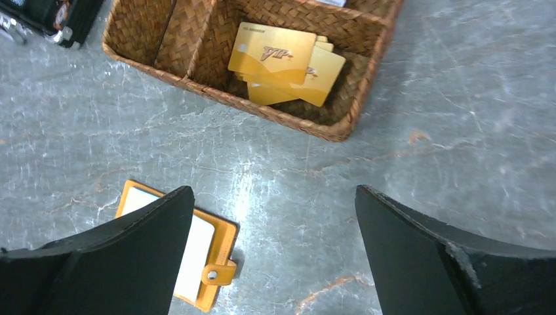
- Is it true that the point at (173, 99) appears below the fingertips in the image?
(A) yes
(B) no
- (B) no
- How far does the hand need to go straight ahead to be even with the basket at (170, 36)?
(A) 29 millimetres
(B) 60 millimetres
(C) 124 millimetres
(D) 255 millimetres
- (D) 255 millimetres
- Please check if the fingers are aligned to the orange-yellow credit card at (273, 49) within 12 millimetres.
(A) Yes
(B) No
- (B) No
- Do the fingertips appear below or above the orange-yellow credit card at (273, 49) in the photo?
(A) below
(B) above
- (A) below
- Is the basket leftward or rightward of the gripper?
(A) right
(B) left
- (B) left
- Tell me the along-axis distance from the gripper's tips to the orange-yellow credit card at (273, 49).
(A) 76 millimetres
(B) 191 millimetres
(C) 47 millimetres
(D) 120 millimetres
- (B) 191 millimetres
